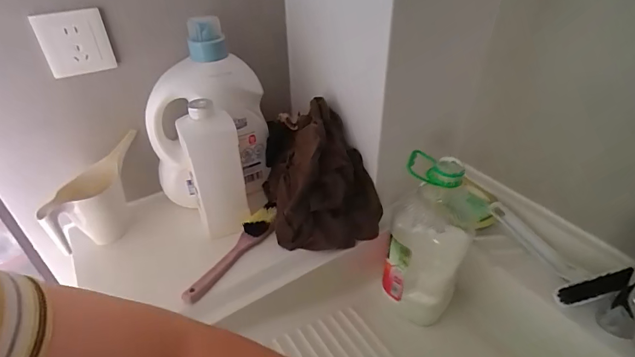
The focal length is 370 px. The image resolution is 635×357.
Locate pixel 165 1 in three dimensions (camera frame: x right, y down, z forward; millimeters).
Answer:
(-217, -252, 531)

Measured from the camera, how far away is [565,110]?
2.037 feet

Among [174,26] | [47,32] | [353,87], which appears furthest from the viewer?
[353,87]

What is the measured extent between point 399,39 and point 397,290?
391mm

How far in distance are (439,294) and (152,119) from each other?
0.534 m

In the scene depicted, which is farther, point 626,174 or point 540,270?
point 626,174

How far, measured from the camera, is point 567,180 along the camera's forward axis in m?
0.648

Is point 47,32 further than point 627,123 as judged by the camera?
No

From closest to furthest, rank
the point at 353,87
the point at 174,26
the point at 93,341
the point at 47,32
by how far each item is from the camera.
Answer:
the point at 93,341 → the point at 47,32 → the point at 174,26 → the point at 353,87

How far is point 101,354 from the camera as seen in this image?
272 mm

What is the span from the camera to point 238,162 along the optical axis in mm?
586

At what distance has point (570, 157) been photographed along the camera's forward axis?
2.104ft

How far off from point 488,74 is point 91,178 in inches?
25.59

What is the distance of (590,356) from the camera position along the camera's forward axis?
1.678ft

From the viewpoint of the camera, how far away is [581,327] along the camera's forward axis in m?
0.523

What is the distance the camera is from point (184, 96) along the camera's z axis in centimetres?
58.7

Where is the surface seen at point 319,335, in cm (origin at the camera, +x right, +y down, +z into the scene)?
(0.3, 24.7, 58.4)

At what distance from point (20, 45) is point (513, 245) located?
812 millimetres

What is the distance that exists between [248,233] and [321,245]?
12.3 centimetres

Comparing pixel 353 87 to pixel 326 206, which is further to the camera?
pixel 353 87

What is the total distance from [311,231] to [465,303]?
0.269m

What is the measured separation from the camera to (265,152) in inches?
27.00

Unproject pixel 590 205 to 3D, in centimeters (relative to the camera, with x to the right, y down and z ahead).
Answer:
(46.6, 4.5, 63.5)
